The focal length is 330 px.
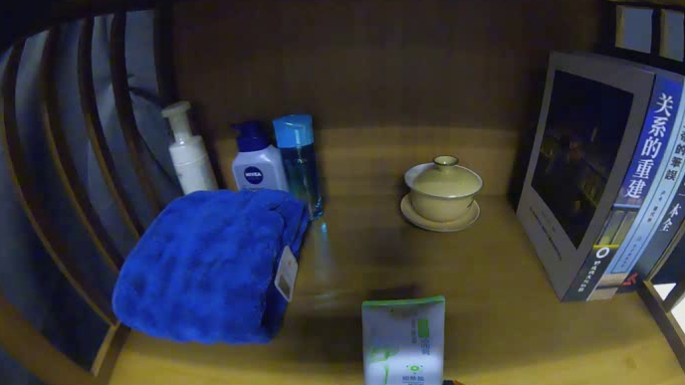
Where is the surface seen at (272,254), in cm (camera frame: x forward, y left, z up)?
(28.2, 6.4, -6.0)

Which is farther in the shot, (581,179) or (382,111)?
(382,111)

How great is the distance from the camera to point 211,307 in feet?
0.758

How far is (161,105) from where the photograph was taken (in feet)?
1.164

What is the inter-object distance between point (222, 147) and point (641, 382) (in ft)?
1.867

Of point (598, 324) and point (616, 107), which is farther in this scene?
point (598, 324)

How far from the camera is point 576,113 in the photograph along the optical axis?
0.793ft

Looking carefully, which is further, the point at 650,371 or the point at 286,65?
the point at 286,65

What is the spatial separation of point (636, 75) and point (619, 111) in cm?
4.2

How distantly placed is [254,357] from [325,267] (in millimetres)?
133

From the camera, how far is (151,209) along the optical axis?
1.146 feet

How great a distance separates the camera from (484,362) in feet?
0.669

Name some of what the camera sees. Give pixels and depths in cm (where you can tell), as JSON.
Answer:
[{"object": "clear blue bottle", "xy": [300, 159]}, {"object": "white pump bottle", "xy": [188, 151], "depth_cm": 37.8}, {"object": "folded blue towel", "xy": [206, 267], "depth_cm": 26.5}, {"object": "cream lidded cup", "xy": [444, 186], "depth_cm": 34.0}]

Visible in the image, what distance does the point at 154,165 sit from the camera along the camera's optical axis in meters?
0.355

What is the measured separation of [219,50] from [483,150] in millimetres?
377

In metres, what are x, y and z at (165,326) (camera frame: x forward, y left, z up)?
(0.237, 0.165, -0.122)

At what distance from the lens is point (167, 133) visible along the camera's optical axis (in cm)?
36.9

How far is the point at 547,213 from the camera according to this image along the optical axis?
0.994 ft
